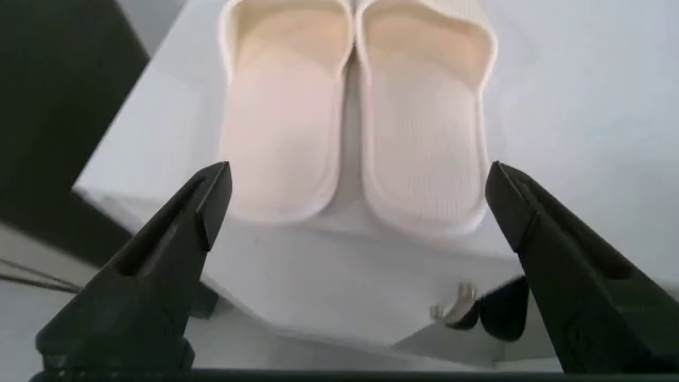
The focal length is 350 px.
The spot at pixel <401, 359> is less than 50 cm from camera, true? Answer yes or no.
No
